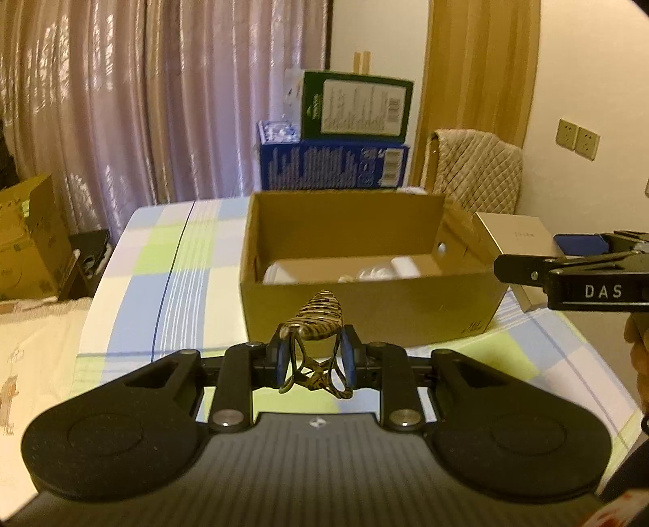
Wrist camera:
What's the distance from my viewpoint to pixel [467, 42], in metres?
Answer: In camera coordinates, pixel [467, 42] has a depth of 0.618 m.
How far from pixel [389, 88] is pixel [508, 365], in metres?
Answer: The 3D distance between pixel [508, 365] and pixel [389, 88] comes to 0.488 m.
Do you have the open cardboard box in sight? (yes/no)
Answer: yes
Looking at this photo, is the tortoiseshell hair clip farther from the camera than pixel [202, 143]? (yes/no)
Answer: no
